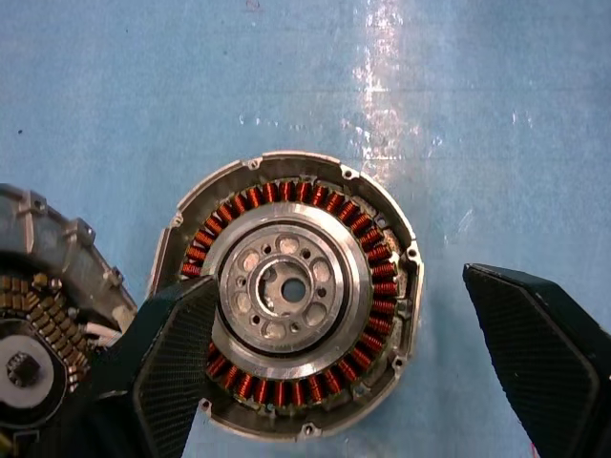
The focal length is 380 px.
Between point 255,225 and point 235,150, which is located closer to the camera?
point 255,225

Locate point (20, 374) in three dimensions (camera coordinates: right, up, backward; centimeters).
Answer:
(-7.0, -3.5, -9.1)

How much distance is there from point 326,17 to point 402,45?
0.123 ft

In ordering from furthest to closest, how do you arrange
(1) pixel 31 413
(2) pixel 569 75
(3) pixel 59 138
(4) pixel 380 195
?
1. (3) pixel 59 138
2. (2) pixel 569 75
3. (4) pixel 380 195
4. (1) pixel 31 413

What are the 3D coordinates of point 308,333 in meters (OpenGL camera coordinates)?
(0.001, -0.034, -0.124)

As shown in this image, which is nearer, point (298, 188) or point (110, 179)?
point (298, 188)

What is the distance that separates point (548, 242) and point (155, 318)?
0.143 meters

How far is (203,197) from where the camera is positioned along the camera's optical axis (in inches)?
5.28

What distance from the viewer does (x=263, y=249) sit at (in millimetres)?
130

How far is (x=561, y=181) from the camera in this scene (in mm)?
148

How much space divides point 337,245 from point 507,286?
2.15 inches

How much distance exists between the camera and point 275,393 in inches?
4.84

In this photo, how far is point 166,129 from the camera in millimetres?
174

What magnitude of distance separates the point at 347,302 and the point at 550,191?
0.095 meters

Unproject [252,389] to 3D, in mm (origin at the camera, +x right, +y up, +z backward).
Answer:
(-18, -53, -126)

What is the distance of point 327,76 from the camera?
0.168 m

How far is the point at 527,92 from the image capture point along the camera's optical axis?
15.5cm

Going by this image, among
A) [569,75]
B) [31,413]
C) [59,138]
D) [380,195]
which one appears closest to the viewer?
[31,413]

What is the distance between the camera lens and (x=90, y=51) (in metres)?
0.186

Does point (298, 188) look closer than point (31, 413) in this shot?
No

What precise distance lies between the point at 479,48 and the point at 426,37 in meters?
0.023

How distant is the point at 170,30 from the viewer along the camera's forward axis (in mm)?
181
